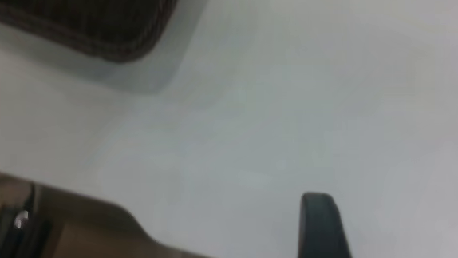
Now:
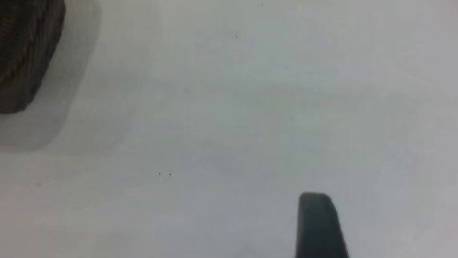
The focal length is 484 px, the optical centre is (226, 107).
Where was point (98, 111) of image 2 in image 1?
[206, 65]
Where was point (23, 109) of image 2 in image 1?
[143, 54]
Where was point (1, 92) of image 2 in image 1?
[132, 55]
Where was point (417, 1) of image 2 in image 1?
out of view
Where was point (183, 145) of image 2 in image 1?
[278, 110]
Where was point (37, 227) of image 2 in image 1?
[149, 161]
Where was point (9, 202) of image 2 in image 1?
[128, 136]
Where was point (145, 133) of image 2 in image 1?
[245, 93]
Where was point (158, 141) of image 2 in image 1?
[256, 102]
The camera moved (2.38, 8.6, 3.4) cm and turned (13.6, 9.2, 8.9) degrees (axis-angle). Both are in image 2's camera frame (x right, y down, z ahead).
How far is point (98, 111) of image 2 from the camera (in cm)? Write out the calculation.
Match in image 1: (206, 65)
Lens distortion: small
Corrected for the turn = (206, 65) rotated by (-13.6, -9.2, -8.9) degrees = (129, 191)
Shift in y = 191 - 111 = 80 px
Pixels from centre = 191 - 107 = 84 px
Depth = (focal length · move down - pixels from centre · move ahead) / shift = (484 · 8.6 - 84 · 3.4) / 80 = (4162.4 - 285.6) / 80 = 3876.8 / 80 = 48.5 cm
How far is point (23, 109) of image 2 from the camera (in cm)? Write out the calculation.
Match in image 1: (143, 54)
Lens distortion: small
Corrected for the turn = (143, 54) rotated by (-13.6, -9.2, -8.9) degrees = (61, 190)
Shift in y = 190 - 109 = 81 px
Pixels from centre = 190 - 107 = 83 px
Depth = (focal length · move down - pixels from centre · move ahead) / shift = (484 · 8.6 - 83 · 3.4) / 81 = (4162.4 - 282.2) / 81 = 3880.2 / 81 = 47.9 cm
